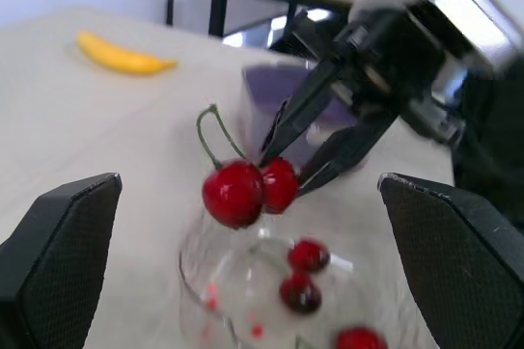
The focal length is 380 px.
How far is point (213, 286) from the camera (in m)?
0.296
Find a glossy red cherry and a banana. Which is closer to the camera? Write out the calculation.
Glossy red cherry: at (299, 294), depth ~ 27.9 cm
Banana: at (122, 60), depth ~ 58.5 cm
Compare the depths: 27.9 < 58.5
Answer: glossy red cherry
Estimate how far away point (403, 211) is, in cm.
9.1
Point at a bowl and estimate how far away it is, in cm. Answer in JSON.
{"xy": [355, 291], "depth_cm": 30.8}
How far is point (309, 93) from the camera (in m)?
0.190
